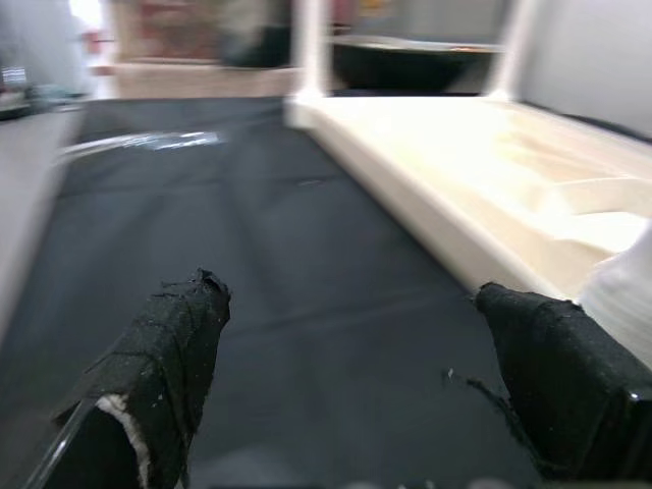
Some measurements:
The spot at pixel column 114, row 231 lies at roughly 32.6 centimetres from the camera.
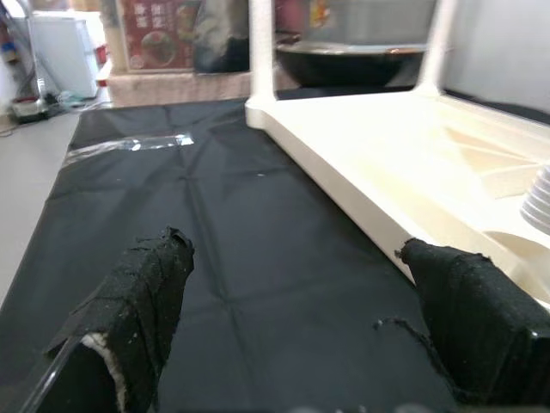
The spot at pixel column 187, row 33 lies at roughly 96.5 centimetres from the camera.
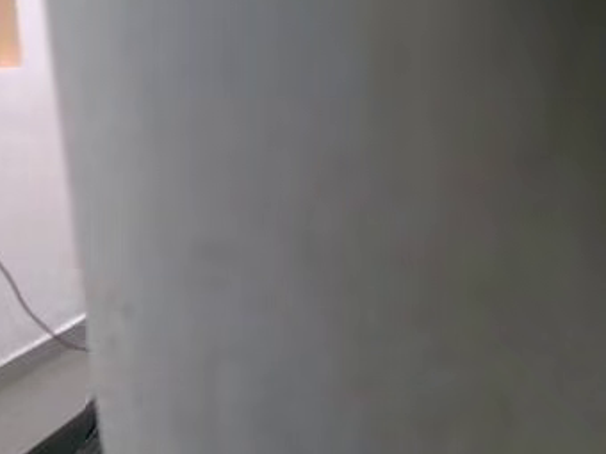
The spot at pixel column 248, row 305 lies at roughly 5.2 centimetres from the camera.
